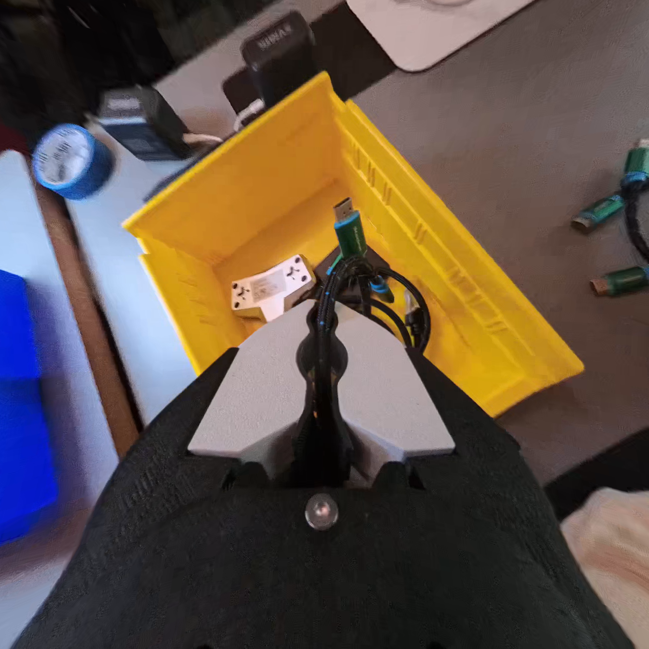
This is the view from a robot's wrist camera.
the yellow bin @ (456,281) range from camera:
216 mm
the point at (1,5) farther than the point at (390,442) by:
1300 mm
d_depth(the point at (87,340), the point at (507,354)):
101 mm
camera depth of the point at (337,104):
223 mm
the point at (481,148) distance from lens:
291 mm
